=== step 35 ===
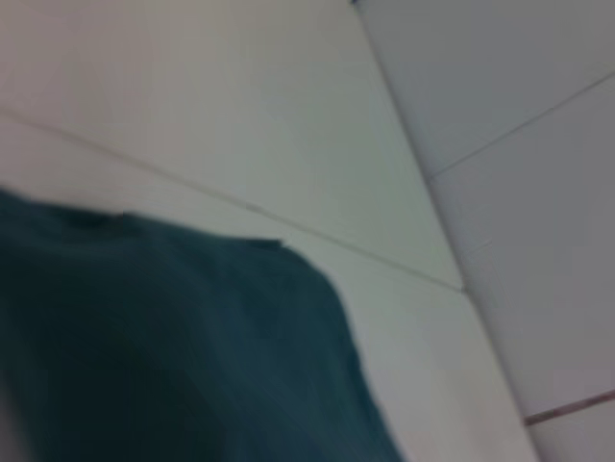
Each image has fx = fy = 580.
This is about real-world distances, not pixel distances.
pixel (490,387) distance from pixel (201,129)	19.2 inches
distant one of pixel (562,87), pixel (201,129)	pixel (562,87)
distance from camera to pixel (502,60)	34.3 inches
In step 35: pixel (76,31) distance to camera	16.0 inches
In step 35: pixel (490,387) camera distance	28.6 inches
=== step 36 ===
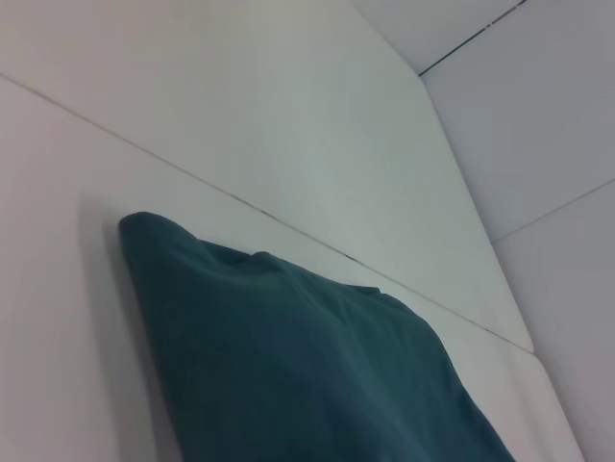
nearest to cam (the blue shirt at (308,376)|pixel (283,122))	the blue shirt at (308,376)
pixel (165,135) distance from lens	15.0 inches
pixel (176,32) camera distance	18.1 inches
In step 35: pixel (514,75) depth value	33.7 inches
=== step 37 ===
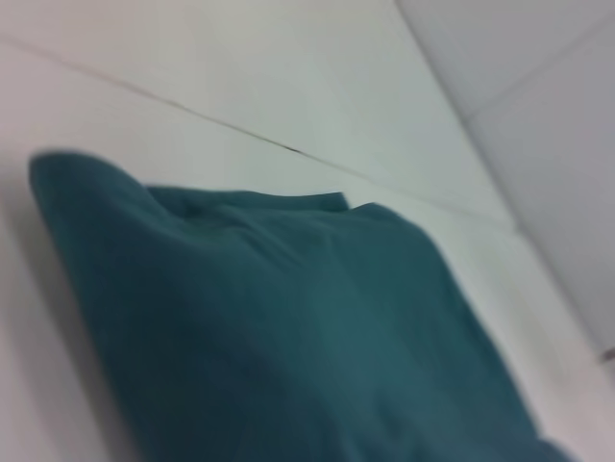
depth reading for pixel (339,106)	22.0 inches
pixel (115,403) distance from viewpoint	8.8 inches
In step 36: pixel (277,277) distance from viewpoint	12.6 inches
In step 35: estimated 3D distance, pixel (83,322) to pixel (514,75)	30.4 inches
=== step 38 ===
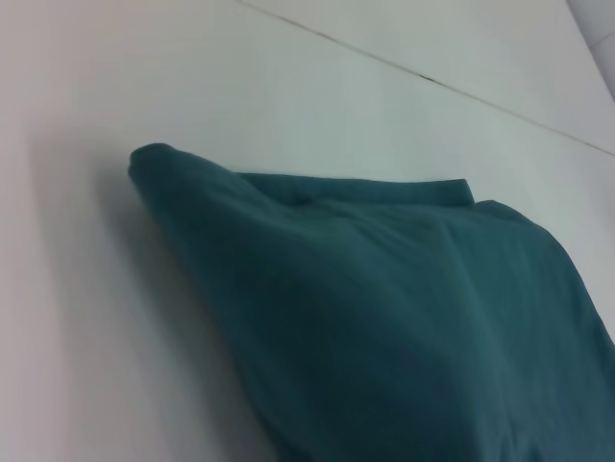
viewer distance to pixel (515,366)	11.0 inches
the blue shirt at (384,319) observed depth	8.0 inches
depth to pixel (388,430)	7.6 inches
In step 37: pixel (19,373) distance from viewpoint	8.1 inches
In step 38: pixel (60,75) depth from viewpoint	9.3 inches
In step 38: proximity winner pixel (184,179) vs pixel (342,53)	pixel (184,179)
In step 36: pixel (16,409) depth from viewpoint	8.6 inches
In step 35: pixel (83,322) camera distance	9.9 inches
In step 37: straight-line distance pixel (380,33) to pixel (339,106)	11.8 inches
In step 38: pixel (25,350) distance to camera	7.3 inches
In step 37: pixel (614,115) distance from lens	28.8 inches
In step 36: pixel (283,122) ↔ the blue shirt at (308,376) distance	12.6 inches
